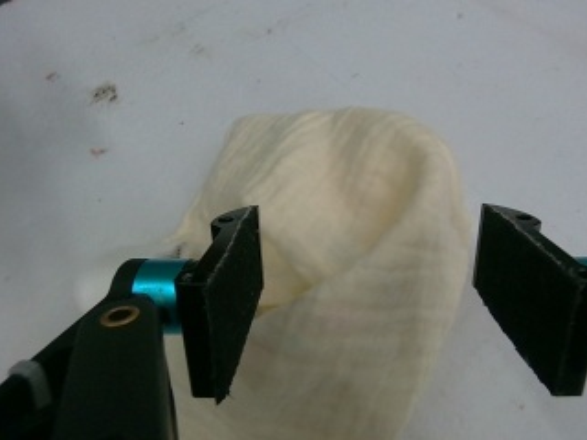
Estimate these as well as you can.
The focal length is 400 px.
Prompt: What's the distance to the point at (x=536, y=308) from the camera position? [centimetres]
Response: It's roughly 7.4 cm from the lens.

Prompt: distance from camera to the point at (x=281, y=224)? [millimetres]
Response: Close to 191 mm.

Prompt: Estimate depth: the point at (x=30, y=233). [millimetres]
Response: Around 231 mm.

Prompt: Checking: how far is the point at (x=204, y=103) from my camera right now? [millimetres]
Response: It's about 270 mm away.

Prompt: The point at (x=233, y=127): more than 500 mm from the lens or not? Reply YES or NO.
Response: NO.

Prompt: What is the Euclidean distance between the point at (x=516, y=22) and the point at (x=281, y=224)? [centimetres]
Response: ~23.8 cm

